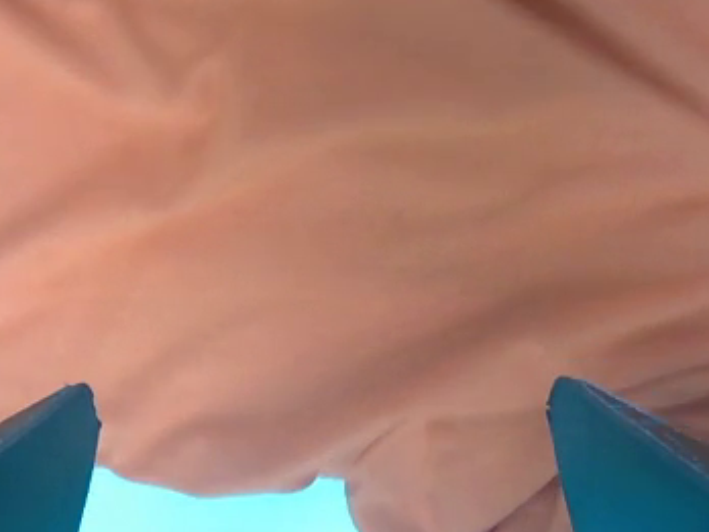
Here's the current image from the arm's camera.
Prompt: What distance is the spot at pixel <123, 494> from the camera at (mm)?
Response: 336 millimeters

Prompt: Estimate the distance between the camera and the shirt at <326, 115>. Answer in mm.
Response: 275 millimeters

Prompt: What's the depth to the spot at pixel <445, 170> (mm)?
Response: 271 millimeters

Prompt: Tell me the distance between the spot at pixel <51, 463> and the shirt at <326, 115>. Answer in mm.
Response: 177 millimeters

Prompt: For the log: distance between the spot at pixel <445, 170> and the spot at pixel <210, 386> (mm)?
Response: 126 millimeters

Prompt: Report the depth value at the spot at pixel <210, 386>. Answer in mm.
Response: 312 millimeters

